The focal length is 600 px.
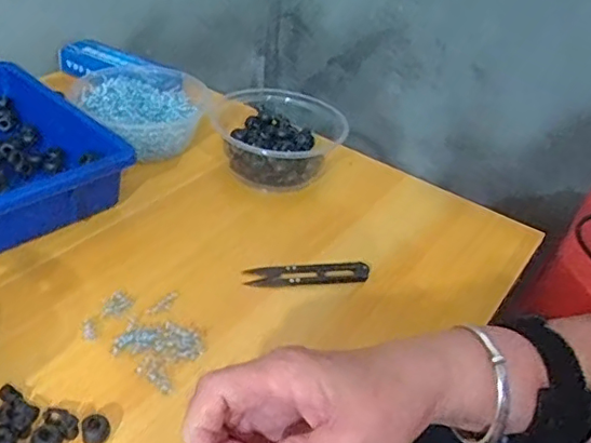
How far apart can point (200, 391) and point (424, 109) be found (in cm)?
85.4

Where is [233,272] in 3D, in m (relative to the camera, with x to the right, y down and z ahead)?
(-0.052, 0.042, 0.501)

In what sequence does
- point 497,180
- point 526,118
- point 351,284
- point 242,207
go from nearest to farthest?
point 351,284
point 242,207
point 526,118
point 497,180

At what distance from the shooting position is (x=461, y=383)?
297 mm

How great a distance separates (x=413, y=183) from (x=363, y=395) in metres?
0.396

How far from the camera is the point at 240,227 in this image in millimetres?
556

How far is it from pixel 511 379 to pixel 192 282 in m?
0.255

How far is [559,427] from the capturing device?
0.326 m

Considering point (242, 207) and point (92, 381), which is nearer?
point (92, 381)

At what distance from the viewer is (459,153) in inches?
41.93

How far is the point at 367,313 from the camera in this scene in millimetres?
489

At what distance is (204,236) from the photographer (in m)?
0.539

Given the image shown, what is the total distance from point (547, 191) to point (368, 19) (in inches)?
16.02

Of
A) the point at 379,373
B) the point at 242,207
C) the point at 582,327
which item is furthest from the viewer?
the point at 242,207

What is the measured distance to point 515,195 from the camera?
1070mm

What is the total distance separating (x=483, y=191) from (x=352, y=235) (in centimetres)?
60.6

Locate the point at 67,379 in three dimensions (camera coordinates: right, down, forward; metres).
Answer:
(-0.149, 0.103, 0.388)

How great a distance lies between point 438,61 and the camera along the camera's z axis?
3.144ft

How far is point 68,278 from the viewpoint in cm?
46.1

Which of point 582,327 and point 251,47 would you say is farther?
point 251,47

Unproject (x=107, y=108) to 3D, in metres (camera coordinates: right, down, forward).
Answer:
(-0.196, -0.117, 0.607)

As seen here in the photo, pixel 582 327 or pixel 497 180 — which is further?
pixel 497 180

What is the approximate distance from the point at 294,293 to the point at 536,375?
0.210 metres
